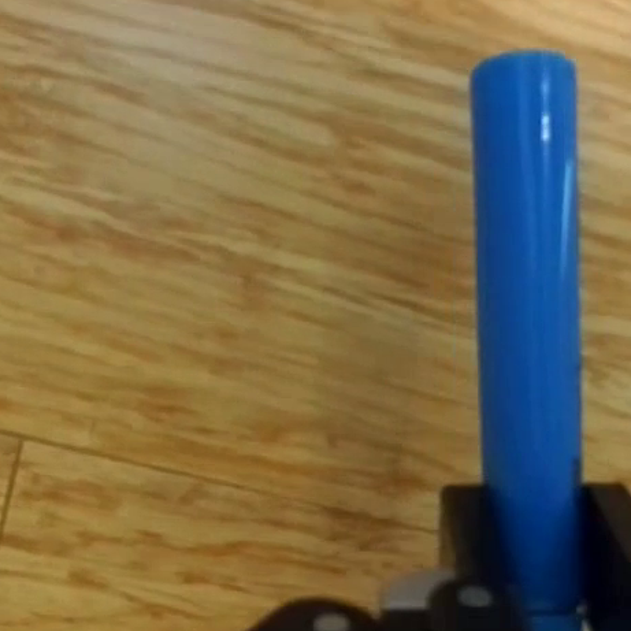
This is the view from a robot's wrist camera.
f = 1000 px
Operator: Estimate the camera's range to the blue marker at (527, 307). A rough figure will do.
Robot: 16 centimeters.
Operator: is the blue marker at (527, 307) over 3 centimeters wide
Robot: Nope.
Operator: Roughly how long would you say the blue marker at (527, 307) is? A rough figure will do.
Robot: 9 centimeters.
